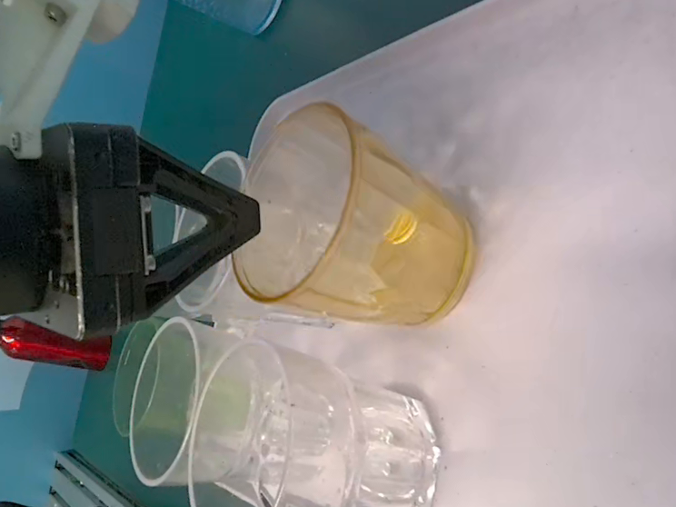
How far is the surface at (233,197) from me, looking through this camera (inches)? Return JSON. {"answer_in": 10}
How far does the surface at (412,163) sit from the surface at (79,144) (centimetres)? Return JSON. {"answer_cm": 20}
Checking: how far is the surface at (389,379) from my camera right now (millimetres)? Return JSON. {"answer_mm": 319}
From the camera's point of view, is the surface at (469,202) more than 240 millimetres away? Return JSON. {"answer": true}
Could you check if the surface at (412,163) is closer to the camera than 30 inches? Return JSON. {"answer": true}
